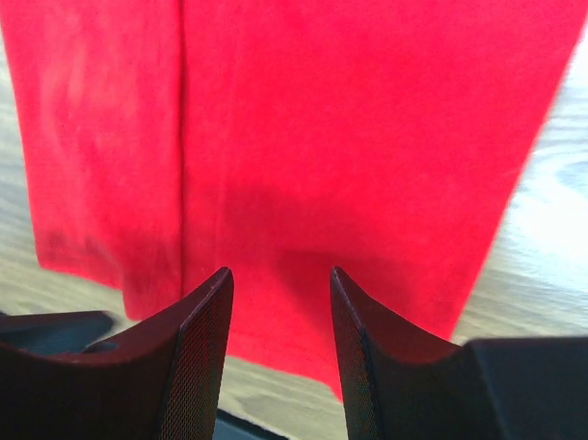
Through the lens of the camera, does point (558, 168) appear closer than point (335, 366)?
Yes

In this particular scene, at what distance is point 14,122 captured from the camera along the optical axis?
0.23 metres

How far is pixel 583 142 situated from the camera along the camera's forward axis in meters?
0.13

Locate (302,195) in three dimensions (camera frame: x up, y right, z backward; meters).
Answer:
(0.011, 0.004, -0.168)

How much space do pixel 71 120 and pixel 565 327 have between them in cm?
25.6

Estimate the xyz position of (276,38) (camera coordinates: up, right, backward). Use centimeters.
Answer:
(7.2, -0.7, -15.0)

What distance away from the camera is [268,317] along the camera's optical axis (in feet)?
0.64

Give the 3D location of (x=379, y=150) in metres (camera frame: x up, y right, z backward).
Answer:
(0.028, 0.034, -0.151)

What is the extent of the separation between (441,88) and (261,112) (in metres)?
0.07

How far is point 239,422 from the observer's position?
0.789 ft

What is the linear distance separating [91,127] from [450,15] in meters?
0.18

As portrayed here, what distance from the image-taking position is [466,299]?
15.9cm

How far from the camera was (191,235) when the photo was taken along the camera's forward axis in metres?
0.20

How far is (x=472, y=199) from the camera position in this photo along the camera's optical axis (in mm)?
145

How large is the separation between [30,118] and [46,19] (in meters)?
0.06

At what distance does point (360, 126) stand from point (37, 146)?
0.630 feet

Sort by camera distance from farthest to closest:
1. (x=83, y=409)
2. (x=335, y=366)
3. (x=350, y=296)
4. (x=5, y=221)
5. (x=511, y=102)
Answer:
(x=5, y=221)
(x=335, y=366)
(x=511, y=102)
(x=350, y=296)
(x=83, y=409)

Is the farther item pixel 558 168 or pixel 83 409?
pixel 558 168

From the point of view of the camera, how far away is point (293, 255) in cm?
18.0

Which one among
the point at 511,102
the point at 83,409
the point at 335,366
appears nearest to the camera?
the point at 83,409

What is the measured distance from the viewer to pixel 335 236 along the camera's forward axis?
0.17 m

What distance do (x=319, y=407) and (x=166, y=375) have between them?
0.16 m

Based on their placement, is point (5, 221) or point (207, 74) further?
point (5, 221)
